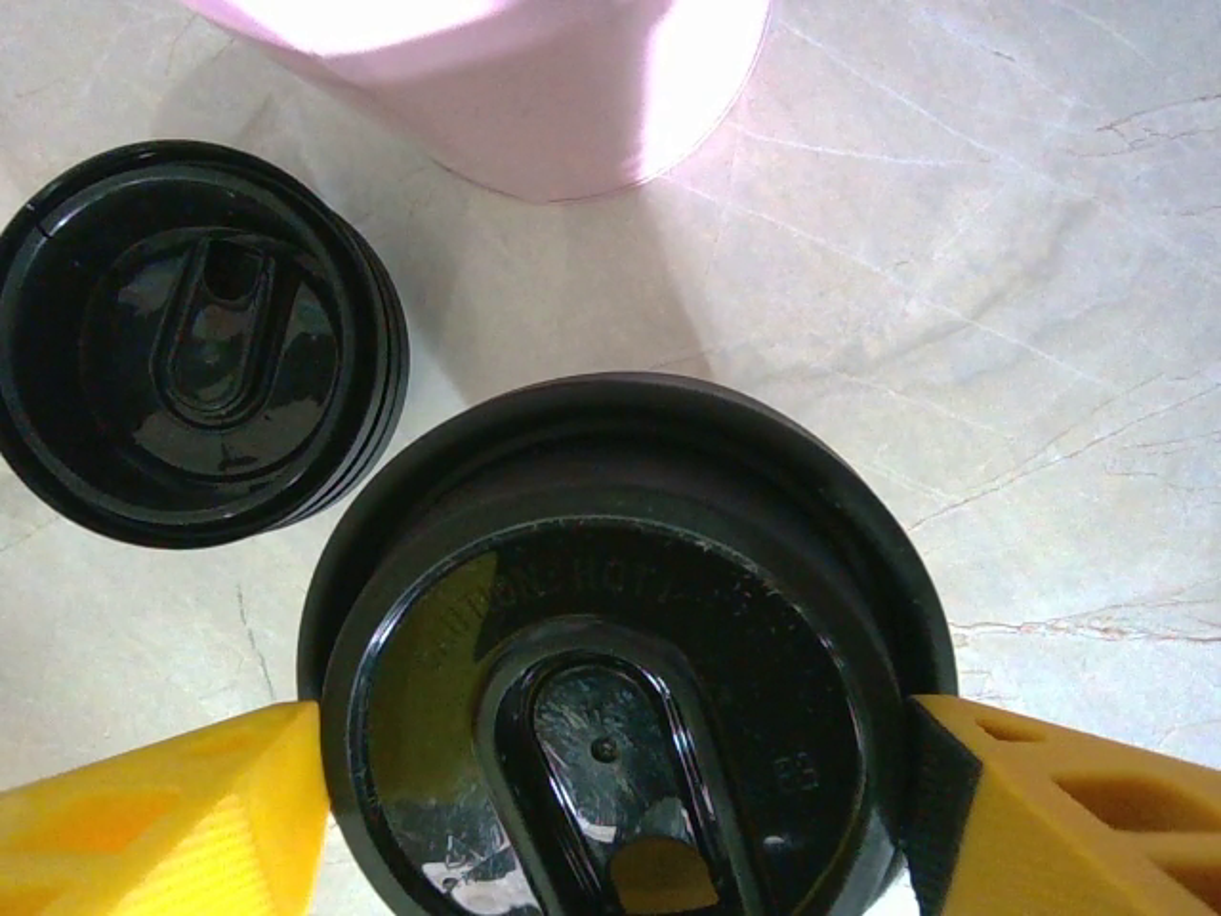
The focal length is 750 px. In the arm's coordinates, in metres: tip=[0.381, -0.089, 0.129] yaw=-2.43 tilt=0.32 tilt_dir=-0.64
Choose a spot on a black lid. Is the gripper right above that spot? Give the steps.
Black lid: at (611, 668)
Spot straight below the gripper: (613, 743)
Gap right in the picture ~ 0.000 m
Gap up in the picture ~ 0.012 m
Picture right, in the arm's axes = (cos(yaw), sin(yaw)) = (cos(-2.43), sin(-2.43)) = (-0.757, -0.653)
Picture up, in the arm's axes = (-sin(yaw), cos(yaw)) = (0.653, -0.757)
Move = gap right * picture right + gap up * picture up = 0.000 * (-0.757, -0.653) + 0.012 * (0.653, -0.757) = (0.008, -0.009) m
Goal = tip + move = (0.381, -0.089) + (0.008, -0.009) = (0.389, -0.098) m
Length of the move = sqrt(0.008**2 + (-0.009)**2) = 0.012 m
Lined up (within 0.02 m)? 0.012 < 0.02, so yes
